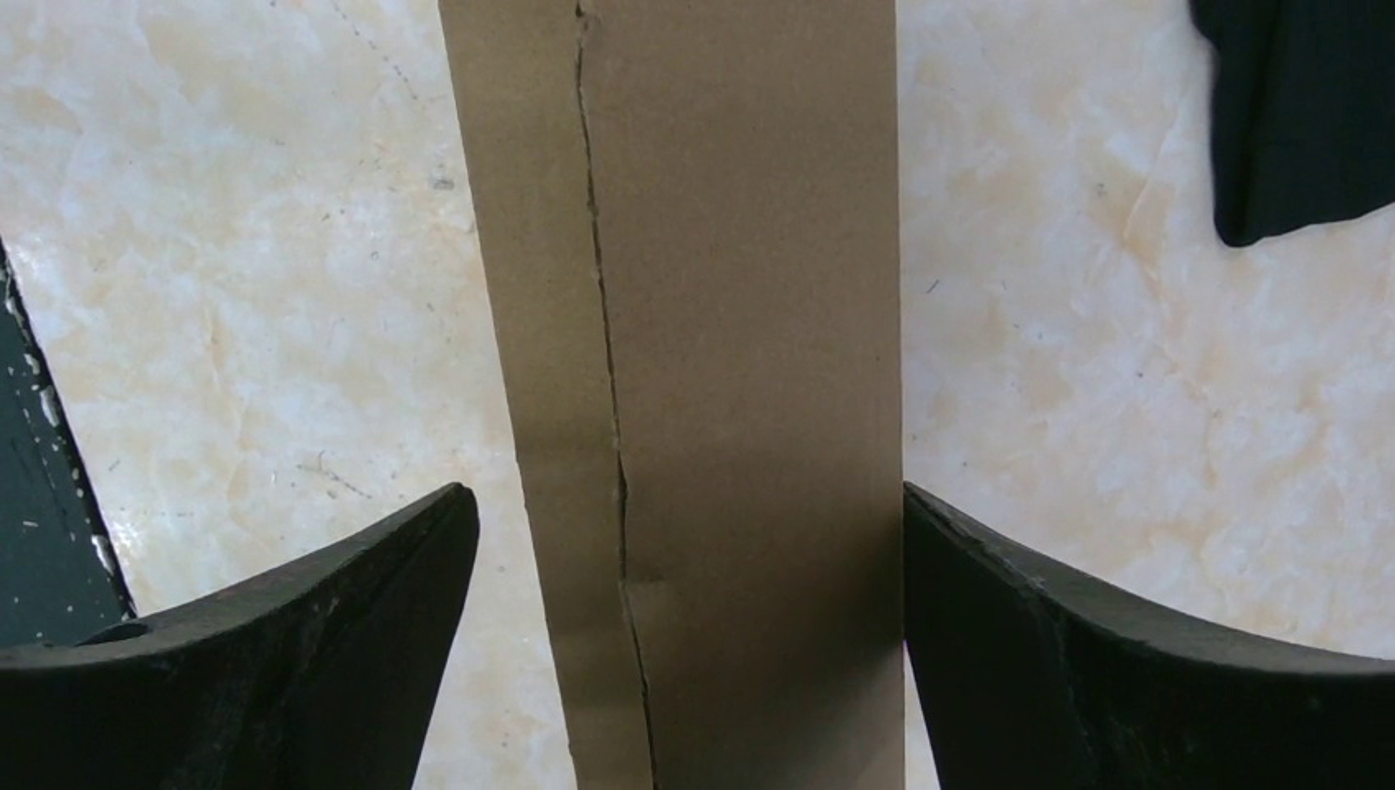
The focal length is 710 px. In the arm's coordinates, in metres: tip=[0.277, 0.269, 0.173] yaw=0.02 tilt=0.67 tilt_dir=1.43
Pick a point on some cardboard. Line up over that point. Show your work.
Cardboard: at (680, 124)
Where the gripper would land: (679, 497)
Error right in the picture ≈ -0.006 m
Error up in the picture ≈ 0.067 m
Picture right, in the arm's axes = (cos(yaw), sin(yaw)) = (cos(0.02), sin(0.02)) = (1.000, 0.020)
Picture up, in the arm's axes = (-sin(yaw), cos(yaw)) = (-0.020, 1.000)
Move = error right × picture right + error up × picture up = -0.006 × (1.000, 0.020) + 0.067 × (-0.020, 1.000) = (-0.007, 0.067) m
Goal = tip + move = (0.277, 0.269) + (-0.007, 0.067) = (0.270, 0.336) m
Length of the move = √((-0.007)² + 0.067²) = 0.067 m
Lined up already (within 0.02 m)? 0.067 ≥ 0.02, so no
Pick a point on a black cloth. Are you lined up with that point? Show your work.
Black cloth: at (1305, 50)
Where the gripper would land: (679, 497)
Error right in the picture ≈ 0.269 m
Error up in the picture ≈ 0.133 m
Picture right, in the arm's axes = (cos(yaw), sin(yaw)) = (cos(0.02), sin(0.02)) = (1.000, 0.020)
Picture up, in the arm's axes = (-sin(yaw), cos(yaw)) = (-0.020, 1.000)
Move = error right × picture right + error up × picture up = 0.269 × (1.000, 0.020) + 0.133 × (-0.020, 1.000) = (0.266, 0.138) m
Goal = tip + move = (0.277, 0.269) + (0.266, 0.138) = (0.543, 0.407) m
Length of the move = √(0.266² + 0.138²) = 0.300 m
Lined up (within 0.02 m)? 0.300 ≥ 0.02, so no
